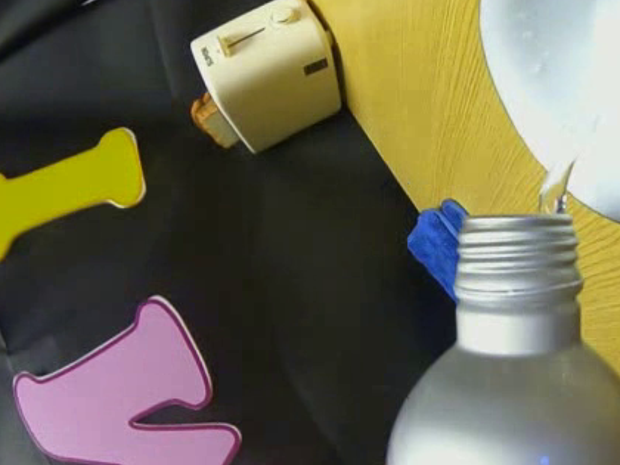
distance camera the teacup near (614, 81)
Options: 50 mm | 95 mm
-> 95 mm
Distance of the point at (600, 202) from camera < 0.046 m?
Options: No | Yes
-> No
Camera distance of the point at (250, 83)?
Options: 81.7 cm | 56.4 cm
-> 56.4 cm
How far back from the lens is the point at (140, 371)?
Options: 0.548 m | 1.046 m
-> 0.548 m
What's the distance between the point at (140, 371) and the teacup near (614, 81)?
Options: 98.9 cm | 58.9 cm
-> 58.9 cm
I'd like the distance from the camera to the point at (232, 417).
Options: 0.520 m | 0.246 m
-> 0.520 m
